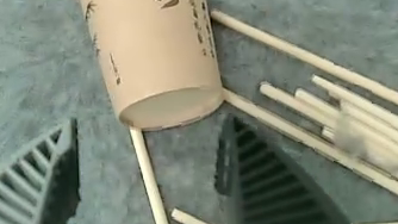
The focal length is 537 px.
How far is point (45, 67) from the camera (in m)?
0.31
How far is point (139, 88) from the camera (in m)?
0.24
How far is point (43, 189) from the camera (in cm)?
10.2
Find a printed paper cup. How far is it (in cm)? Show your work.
Location: (148, 26)
Endpoints: (91, 35), (210, 15)
Apparent span = √((210 - 91)² + (35 - 15)²) = 121 px
Actual span ≈ 5.9 cm
Depth = focal length × actual span / apparent span = 537 × 5.9 / 121 = 26.2 cm
